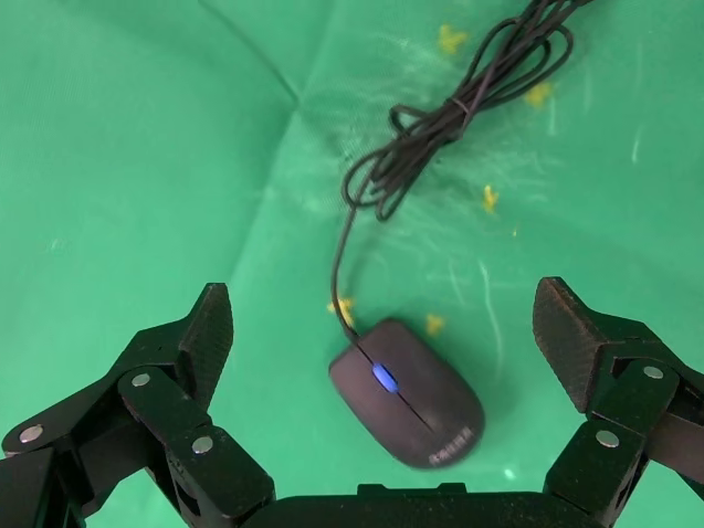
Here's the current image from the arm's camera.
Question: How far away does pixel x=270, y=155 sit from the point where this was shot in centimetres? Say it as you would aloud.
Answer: twenty-four centimetres

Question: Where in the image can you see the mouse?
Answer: x=408, y=394

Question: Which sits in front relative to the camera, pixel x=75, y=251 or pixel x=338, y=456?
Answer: pixel x=75, y=251

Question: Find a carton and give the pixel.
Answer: carton not found

